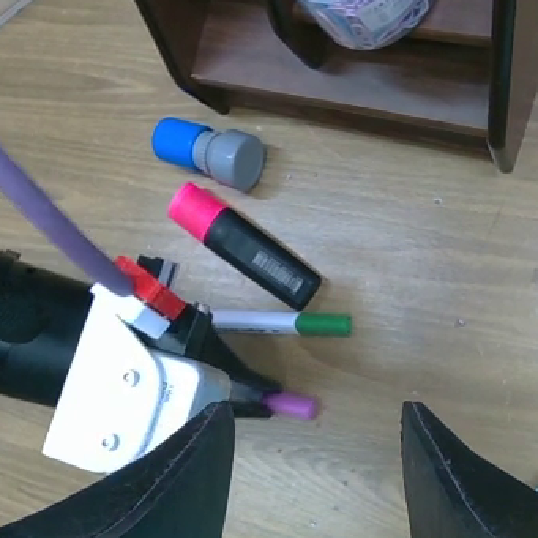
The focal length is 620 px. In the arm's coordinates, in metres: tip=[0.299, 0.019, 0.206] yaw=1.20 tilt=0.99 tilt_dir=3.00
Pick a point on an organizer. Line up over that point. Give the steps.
Organizer: at (456, 82)
Where the gripper would land: (451, 398)
Gap right in the picture: about 0.016 m
Gap up in the picture: about 0.149 m
Picture right, in the arm's axes = (cos(yaw), sin(yaw)) = (cos(1.20), sin(1.20)) = (0.362, 0.932)
Picture up, in the arm's axes = (-sin(yaw), cos(yaw)) = (-0.932, 0.362)
Move = gap right * picture right + gap up * picture up = 0.016 * (0.362, 0.932) + 0.149 * (-0.932, 0.362) = (-0.133, 0.069) m
Target = tip + move = (0.299, 0.019) + (-0.133, 0.069) = (0.166, 0.088) m
Length of the move = sqrt((-0.133)^2 + 0.069^2) = 0.150 m
Lined up before moving (within 0.02 m)? 0.150 >= 0.02, so no
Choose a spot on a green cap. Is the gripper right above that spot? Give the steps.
Green cap: at (313, 324)
Where the gripper would land: (451, 398)
Gap right in the picture: about -0.073 m
Gap up in the picture: about 0.042 m
Picture right, in the arm's axes = (cos(yaw), sin(yaw)) = (cos(1.20), sin(1.20)) = (0.362, 0.932)
Picture up, in the arm's axes = (-sin(yaw), cos(yaw)) = (-0.932, 0.362)
Move = gap right * picture right + gap up * picture up = -0.073 * (0.362, 0.932) + 0.042 * (-0.932, 0.362) = (-0.066, -0.053) m
Target = tip + move = (0.299, 0.019) + (-0.066, -0.053) = (0.233, -0.034) m
Length of the move = sqrt((-0.066)^2 + (-0.053)^2) = 0.085 m
Lined up (within 0.02 m)? 0.085 >= 0.02, so no
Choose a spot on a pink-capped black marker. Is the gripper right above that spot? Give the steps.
Pink-capped black marker: at (198, 209)
Where the gripper would land: (451, 398)
Gap right in the picture: about -0.143 m
Gap up in the picture: about 0.113 m
Picture right, in the arm's axes = (cos(yaw), sin(yaw)) = (cos(1.20), sin(1.20)) = (0.362, 0.932)
Picture up, in the arm's axes = (-sin(yaw), cos(yaw)) = (-0.932, 0.362)
Move = gap right * picture right + gap up * picture up = -0.143 * (0.362, 0.932) + 0.113 * (-0.932, 0.362) = (-0.157, -0.092) m
Target = tip + move = (0.299, 0.019) + (-0.157, -0.092) = (0.142, -0.073) m
Length of the move = sqrt((-0.157)^2 + (-0.092)^2) = 0.182 m
Lined up (within 0.02 m)? 0.182 >= 0.02, so no
